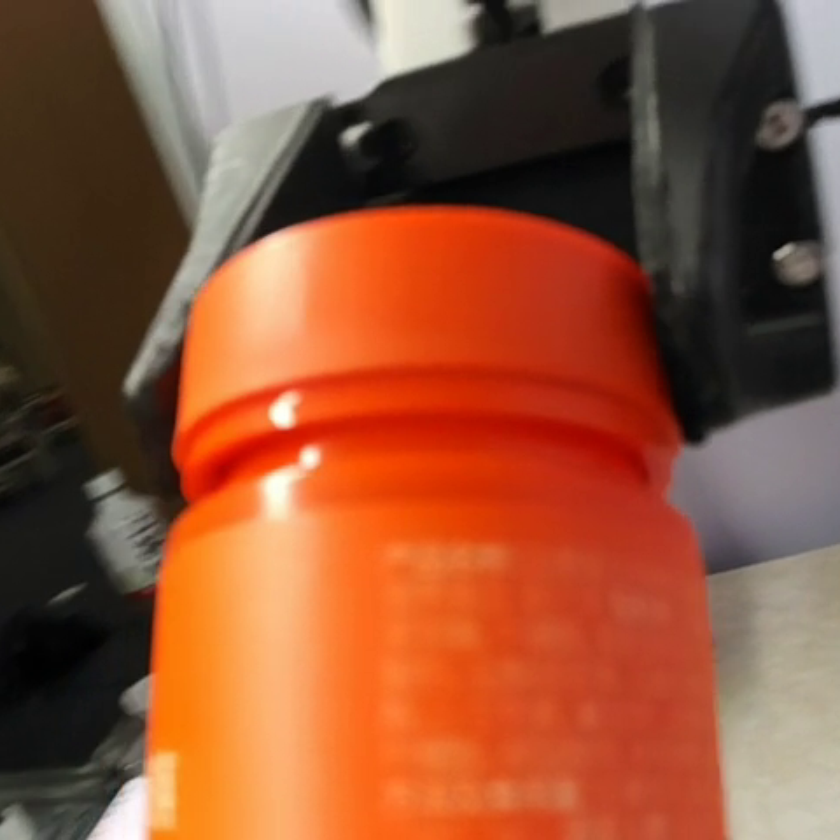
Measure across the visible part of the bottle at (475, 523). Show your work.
Real size: about 4.2 cm
Edges: (177, 523), (685, 523)
Size in the image = 685 - 177 = 508 px
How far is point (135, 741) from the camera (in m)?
0.834
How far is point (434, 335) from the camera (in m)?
0.068
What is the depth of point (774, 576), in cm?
70.3
